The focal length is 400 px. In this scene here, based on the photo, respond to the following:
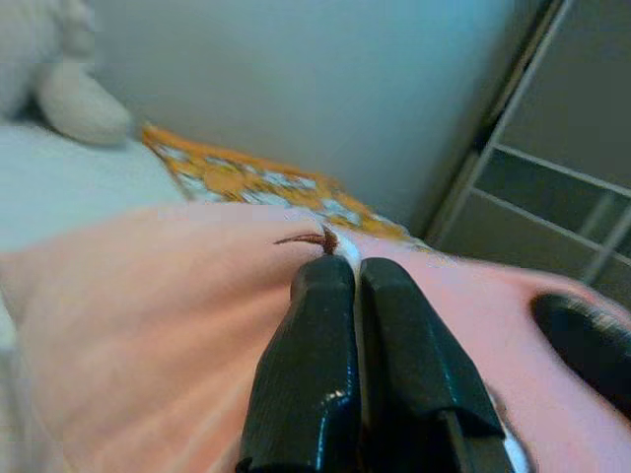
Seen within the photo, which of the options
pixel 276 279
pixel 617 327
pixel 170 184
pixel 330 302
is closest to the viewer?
pixel 330 302

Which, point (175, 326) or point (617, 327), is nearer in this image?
point (175, 326)

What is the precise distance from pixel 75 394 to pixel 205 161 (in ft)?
3.58

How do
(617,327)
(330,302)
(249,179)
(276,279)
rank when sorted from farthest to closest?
(249,179), (617,327), (276,279), (330,302)

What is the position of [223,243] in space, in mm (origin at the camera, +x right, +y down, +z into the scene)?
(-29, 2, 120)

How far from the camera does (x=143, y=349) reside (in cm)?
11.0

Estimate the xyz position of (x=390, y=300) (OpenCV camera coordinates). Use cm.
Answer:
(1.3, 1.2, 7.5)

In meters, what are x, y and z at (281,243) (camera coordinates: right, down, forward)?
(-0.011, 0.002, 0.113)

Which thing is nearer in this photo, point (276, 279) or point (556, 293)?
point (276, 279)

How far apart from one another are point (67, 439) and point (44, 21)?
1.02 m

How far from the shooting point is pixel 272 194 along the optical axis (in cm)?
108.2

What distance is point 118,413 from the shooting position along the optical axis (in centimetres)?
10.2

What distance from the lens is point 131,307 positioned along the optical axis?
123 mm

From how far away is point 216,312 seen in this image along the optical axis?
4.15 inches

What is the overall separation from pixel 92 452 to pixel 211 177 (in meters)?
0.97

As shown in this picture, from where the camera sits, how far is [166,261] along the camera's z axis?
12.8 cm

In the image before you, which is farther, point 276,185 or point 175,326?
point 276,185

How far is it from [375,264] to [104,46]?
1.16 m

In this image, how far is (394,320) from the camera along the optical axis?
0.228 ft

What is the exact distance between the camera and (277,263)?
107 millimetres

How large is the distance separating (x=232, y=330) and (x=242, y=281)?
13 millimetres

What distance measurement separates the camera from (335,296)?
0.248ft

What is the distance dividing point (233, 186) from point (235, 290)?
94.4cm
